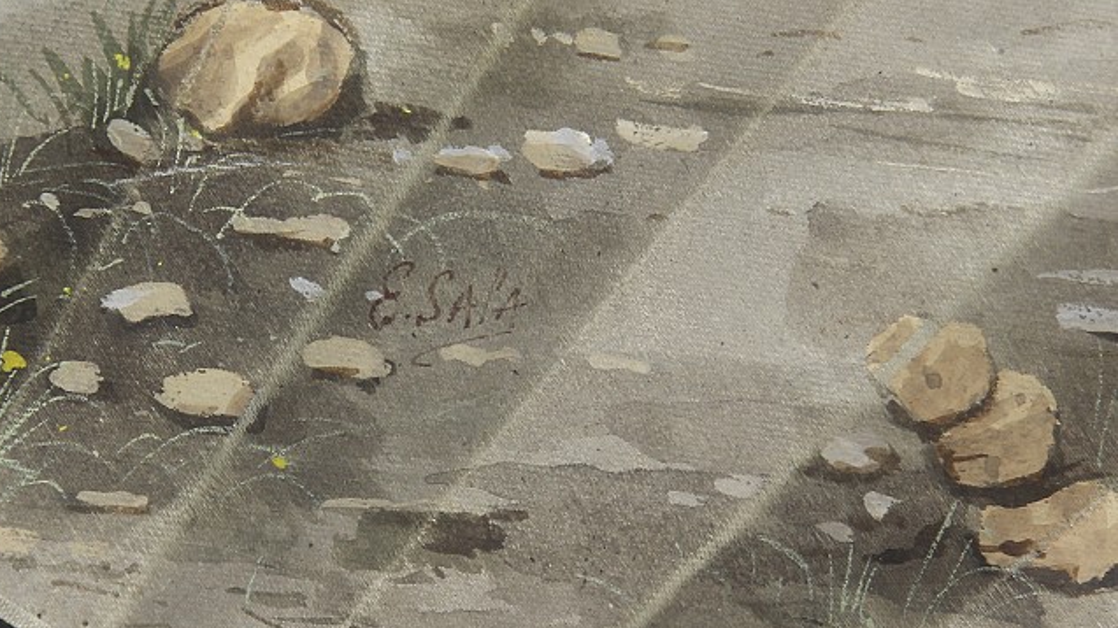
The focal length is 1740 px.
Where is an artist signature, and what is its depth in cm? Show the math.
Location: (444, 299)
Endpoints: (369, 295), (527, 300)
Apparent size = sqrt((527 - 369)^2 + (300 - 295)^2) = 158 px
Actual size: about 1.0 cm
Depth = focal length * actual size / apparent size = 1740 * 1.0 / 158 = 11.0 cm
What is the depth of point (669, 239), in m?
0.109
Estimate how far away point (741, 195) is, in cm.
10.9
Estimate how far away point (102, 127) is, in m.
0.109
